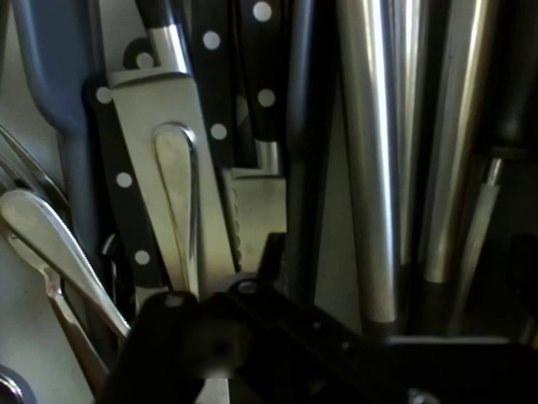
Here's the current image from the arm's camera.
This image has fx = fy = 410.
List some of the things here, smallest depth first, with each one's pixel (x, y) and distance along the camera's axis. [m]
- metal cylindrical handle: [366, 47]; 0.151 m
- metal cylindrical handle: [411, 17]; 0.157 m
- black plastic handle: [313, 68]; 0.163 m
- black plastic handle: [263, 48]; 0.168 m
- black plastic handle: [212, 43]; 0.173 m
- black plastic handle: [133, 225]; 0.198 m

